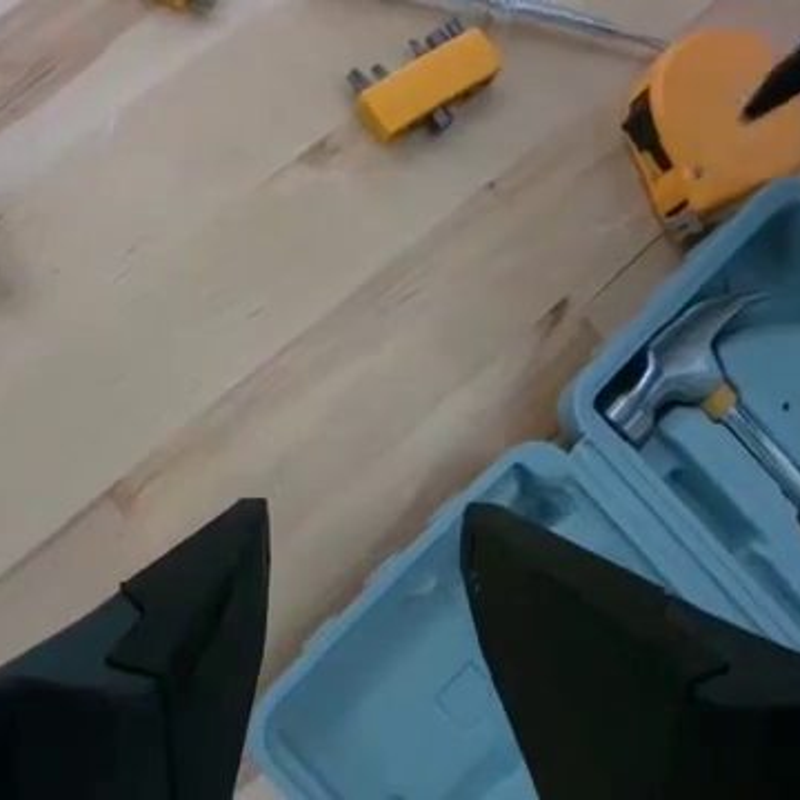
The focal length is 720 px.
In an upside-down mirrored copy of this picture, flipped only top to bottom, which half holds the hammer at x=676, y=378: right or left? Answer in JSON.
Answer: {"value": "right"}
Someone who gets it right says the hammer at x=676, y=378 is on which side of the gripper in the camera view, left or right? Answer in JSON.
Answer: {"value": "right"}
